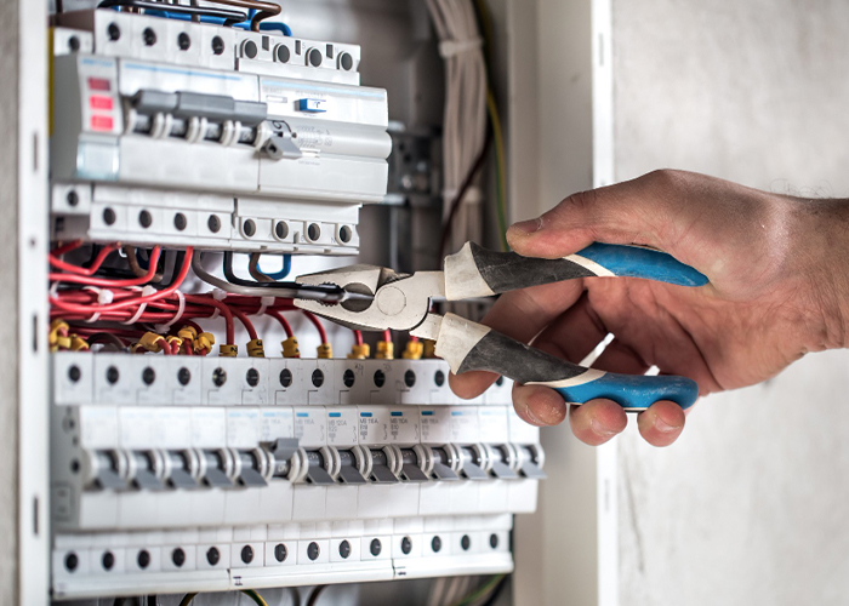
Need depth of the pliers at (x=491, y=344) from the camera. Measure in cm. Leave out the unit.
64.5
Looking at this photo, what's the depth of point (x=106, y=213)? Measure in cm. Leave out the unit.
58.9
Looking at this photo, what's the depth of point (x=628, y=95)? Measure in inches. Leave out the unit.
28.5
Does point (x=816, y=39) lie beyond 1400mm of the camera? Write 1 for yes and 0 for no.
0
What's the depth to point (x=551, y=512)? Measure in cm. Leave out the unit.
72.7
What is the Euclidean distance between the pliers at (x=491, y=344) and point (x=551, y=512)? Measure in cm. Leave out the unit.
12.9
